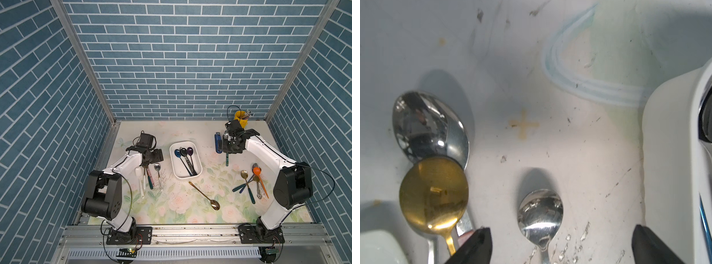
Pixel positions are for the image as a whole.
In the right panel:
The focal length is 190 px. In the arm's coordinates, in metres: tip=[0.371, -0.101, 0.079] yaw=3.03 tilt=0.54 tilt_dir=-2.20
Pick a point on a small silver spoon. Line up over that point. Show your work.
Small silver spoon: pixel (540, 212)
Where the gripper would land: (544, 188)
Offset right in the image ≈ -0.003 m
Offset up in the image ≈ -0.014 m
Image right, in the arm's axes = (cos(yaw), sin(yaw)) = (cos(3.03), sin(3.03)) = (-0.994, 0.111)
Image up, in the arm's axes = (-sin(yaw), cos(yaw)) = (-0.111, -0.994)
Move = offset right × image right + offset up × image up = -0.003 × (-0.994, 0.111) + (-0.014) × (-0.111, -0.994) = (0.005, 0.014) m
Goal = tip + move = (0.371, -0.101) + (0.005, 0.014) = (0.376, -0.087) m
Length of the move = √(0.005² + 0.014²) = 0.015 m
Lined up before moving (within 0.02 m)? 0.015 < 0.02, so yes
